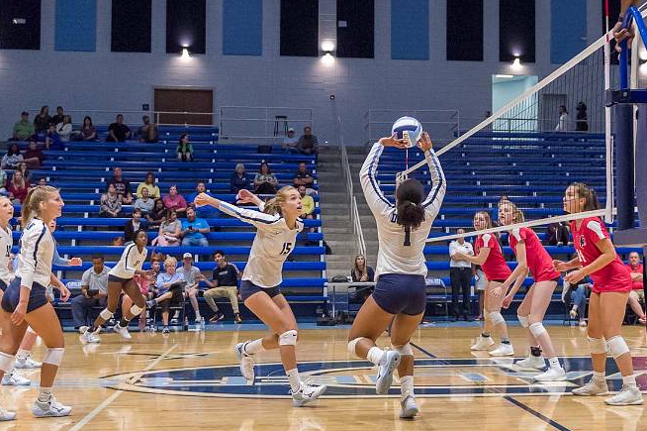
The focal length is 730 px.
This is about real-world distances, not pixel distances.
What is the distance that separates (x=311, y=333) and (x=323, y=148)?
32.0ft

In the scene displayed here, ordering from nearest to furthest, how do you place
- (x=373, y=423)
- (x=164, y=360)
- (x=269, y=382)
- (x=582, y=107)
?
(x=373, y=423)
(x=269, y=382)
(x=164, y=360)
(x=582, y=107)

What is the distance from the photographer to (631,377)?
5.98m

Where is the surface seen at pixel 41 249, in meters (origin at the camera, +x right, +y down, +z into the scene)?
(-2.06, 0.25, 5.31)

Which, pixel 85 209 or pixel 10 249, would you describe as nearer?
pixel 10 249

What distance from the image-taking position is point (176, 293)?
13.3 metres

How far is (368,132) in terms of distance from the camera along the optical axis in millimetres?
22169

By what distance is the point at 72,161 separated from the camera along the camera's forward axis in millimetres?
18759

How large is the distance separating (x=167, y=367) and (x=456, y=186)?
6.52 meters

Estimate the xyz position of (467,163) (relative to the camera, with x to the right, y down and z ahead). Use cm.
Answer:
(257, -92, 1301)

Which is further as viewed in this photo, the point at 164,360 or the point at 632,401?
the point at 164,360

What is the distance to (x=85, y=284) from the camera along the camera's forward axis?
509 inches

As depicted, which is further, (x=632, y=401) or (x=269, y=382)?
(x=269, y=382)

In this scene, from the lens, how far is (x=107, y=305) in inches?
452

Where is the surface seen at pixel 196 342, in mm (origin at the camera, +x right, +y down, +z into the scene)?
(-1900, 1892, 10878)

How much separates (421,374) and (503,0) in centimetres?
1794

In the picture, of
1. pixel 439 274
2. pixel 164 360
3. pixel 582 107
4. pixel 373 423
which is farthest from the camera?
pixel 582 107

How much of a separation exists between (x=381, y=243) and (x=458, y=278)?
9.42 metres

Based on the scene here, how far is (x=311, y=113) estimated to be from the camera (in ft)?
72.1

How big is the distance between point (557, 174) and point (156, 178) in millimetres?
9771

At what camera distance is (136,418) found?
536 cm

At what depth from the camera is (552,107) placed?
2205cm

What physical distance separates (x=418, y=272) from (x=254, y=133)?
55.8 ft
